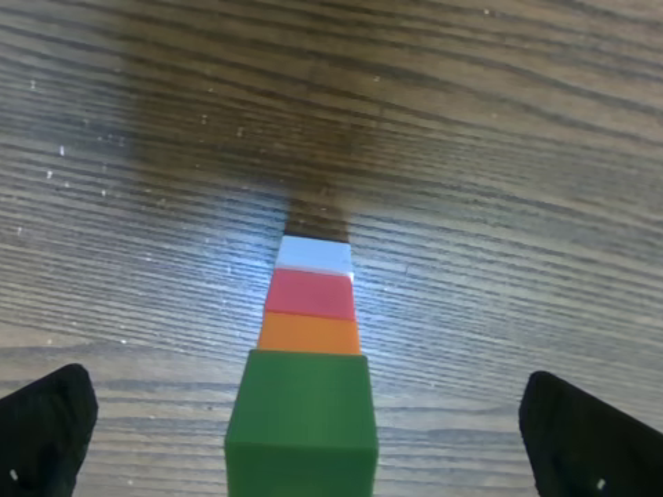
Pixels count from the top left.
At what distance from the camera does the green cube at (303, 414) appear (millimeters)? 89mm
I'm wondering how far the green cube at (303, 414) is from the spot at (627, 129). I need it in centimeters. 14.6cm
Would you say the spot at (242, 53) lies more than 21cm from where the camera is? No
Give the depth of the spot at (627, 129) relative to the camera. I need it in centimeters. 15.9cm
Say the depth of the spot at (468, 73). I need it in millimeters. 151mm
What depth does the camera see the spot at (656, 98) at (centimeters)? 15.6cm
